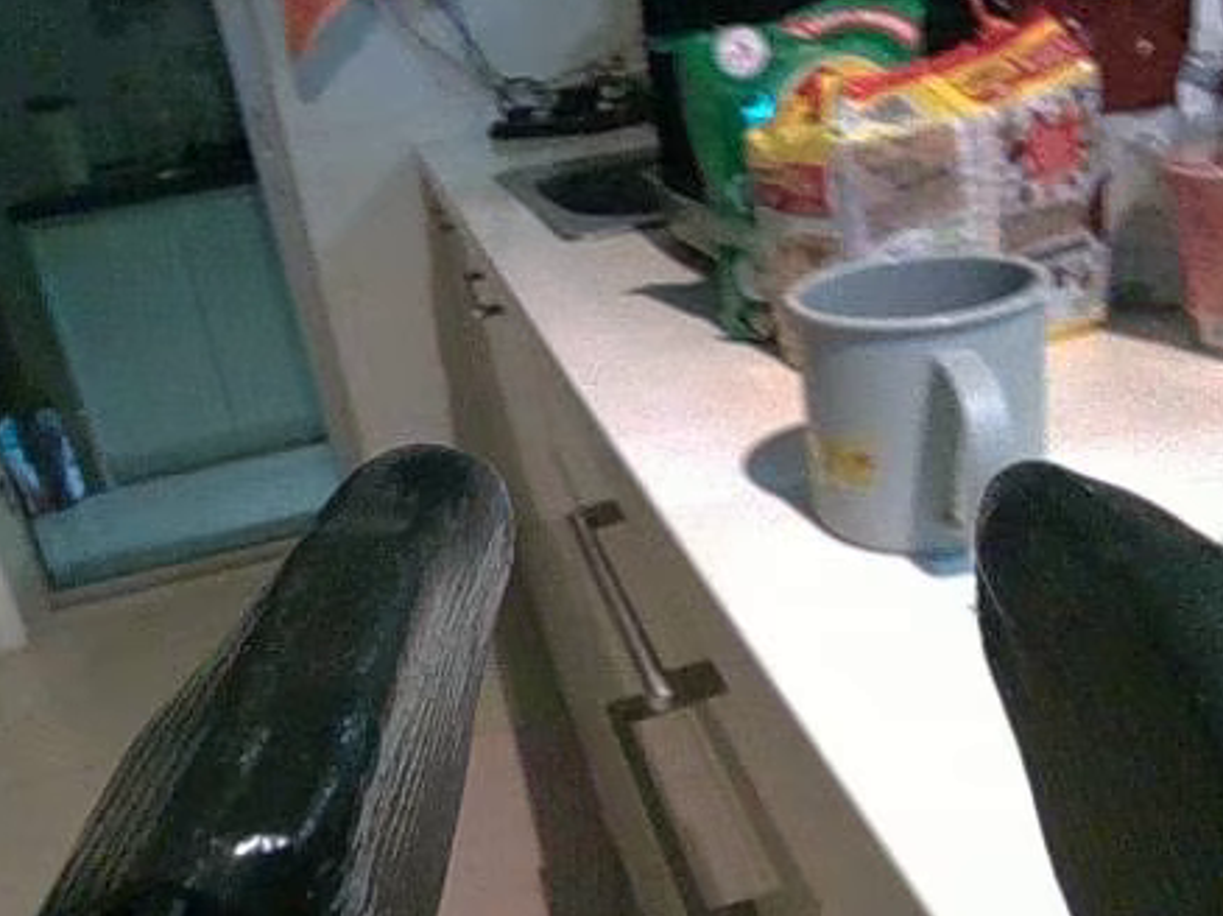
Which side of the image, right or left, is farther from the mug?
Answer:
left
Is the horizontal gap from the mug to the right edge bigger than half the image width?
Answer:
no
